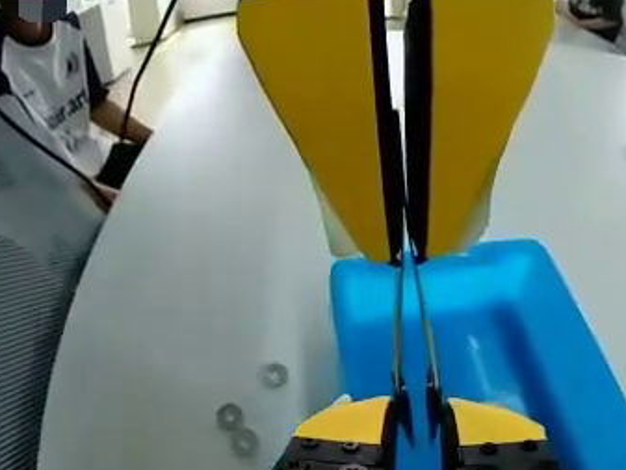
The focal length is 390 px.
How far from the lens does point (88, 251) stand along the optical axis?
1.052 feet

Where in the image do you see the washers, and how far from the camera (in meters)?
(234, 420), 0.198 meters

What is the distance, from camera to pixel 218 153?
0.40 meters

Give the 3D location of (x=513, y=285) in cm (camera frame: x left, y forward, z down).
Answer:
(-11.9, 21.2, 3.1)

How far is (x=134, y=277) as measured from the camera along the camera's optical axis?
11.08 inches

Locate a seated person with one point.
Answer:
(39, 49)

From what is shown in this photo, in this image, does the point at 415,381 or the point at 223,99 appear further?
the point at 223,99

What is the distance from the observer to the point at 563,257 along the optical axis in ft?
0.82

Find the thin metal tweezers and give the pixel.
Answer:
[398, 331]

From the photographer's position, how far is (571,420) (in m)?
0.15

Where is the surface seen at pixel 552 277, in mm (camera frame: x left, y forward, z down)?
(-125, 179, 24)

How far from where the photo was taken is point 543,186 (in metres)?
0.31

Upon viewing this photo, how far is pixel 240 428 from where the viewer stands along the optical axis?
19.4 cm

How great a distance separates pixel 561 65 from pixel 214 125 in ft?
1.96

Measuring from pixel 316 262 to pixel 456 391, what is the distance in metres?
0.13

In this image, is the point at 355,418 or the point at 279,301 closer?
the point at 355,418

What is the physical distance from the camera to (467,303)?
0.22 m

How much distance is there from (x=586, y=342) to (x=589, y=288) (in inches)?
4.01

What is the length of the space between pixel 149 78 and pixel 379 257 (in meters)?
3.21

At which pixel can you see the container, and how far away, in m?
(554, 350), 0.174 m

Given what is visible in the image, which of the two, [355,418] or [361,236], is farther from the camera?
[355,418]
